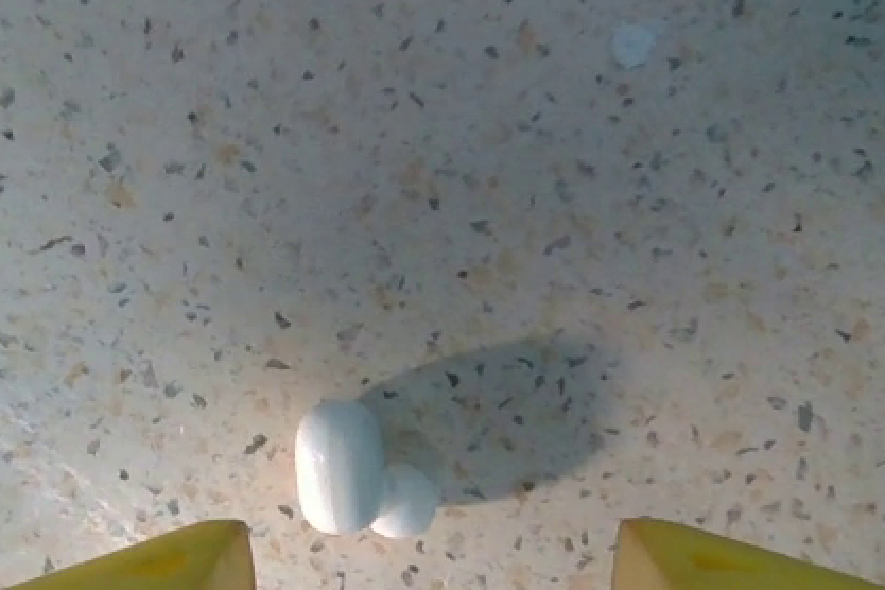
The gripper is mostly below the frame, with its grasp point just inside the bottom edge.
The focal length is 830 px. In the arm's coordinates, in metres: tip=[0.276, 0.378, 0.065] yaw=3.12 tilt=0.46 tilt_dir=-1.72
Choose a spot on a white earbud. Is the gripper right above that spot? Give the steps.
White earbud: pixel (349, 491)
Where the gripper would land: (414, 459)
Error right in the image ≈ -0.011 m
Error up in the image ≈ -0.002 m
Image right, in the arm's axes = (cos(yaw), sin(yaw)) = (cos(3.12), sin(3.12)) = (-1.000, 0.022)
Image up, in the arm's axes = (-sin(yaw), cos(yaw)) = (-0.022, -1.000)
Move = error right · image right + error up · image up = -0.011 · (-1.000, 0.022) + (-0.002) · (-0.022, -1.000) = (0.011, 0.002) m
Target = tip + move = (0.276, 0.378) + (0.011, 0.002) = (0.287, 0.380) m
Length of the move = √(0.011² + 0.002²) = 0.011 m
Lined up (within 0.02 m)? 0.011 < 0.02, so yes
